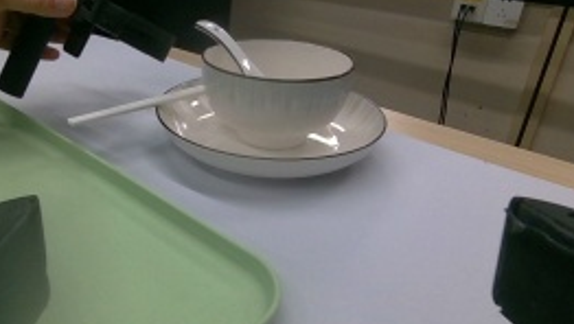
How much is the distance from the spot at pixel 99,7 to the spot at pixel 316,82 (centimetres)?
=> Close to 17.8 cm.
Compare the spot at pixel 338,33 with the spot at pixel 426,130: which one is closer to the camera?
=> The spot at pixel 426,130, by the look of it.
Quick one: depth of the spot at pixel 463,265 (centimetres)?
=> 27.6 cm, roughly.
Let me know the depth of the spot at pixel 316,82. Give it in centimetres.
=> Somewhere near 31.7 cm.
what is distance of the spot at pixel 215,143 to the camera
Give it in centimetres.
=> It's 36.9 cm away.
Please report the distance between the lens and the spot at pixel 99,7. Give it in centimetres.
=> Roughly 35.3 cm.
